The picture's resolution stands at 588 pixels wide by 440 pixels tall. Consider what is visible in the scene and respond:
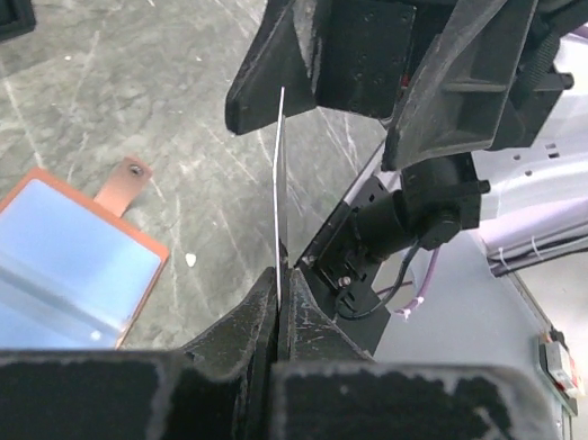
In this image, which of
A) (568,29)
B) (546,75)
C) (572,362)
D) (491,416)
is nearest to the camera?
(491,416)

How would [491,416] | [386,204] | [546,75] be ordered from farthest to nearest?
[386,204] > [546,75] > [491,416]

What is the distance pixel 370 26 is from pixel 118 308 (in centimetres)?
22.3

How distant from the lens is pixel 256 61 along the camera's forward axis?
15.4 cm

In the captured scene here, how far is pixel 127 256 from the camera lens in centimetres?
30.1

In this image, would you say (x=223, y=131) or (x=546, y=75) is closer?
(x=546, y=75)

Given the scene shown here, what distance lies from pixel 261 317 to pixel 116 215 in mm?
241

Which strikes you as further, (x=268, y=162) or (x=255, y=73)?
(x=268, y=162)

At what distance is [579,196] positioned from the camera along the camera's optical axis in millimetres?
385

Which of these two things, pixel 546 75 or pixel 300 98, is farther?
pixel 546 75

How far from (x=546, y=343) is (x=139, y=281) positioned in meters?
0.734

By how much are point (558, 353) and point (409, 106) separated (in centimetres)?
76.9

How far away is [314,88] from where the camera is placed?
206 millimetres

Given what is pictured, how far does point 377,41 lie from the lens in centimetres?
19.5

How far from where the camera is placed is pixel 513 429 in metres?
0.032

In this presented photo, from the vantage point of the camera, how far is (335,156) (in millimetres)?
547

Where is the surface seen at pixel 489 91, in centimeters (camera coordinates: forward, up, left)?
(17.6, 5.2, -7.9)

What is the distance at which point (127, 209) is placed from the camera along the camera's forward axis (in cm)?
32.5

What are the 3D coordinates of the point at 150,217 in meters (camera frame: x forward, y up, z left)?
(0.335, 0.002, 0.108)

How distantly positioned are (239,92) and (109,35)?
0.292 metres

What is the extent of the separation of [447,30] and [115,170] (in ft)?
0.863

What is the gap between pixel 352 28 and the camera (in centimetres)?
19.7

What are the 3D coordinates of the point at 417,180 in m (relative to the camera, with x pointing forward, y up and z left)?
(0.412, 0.037, -0.116)
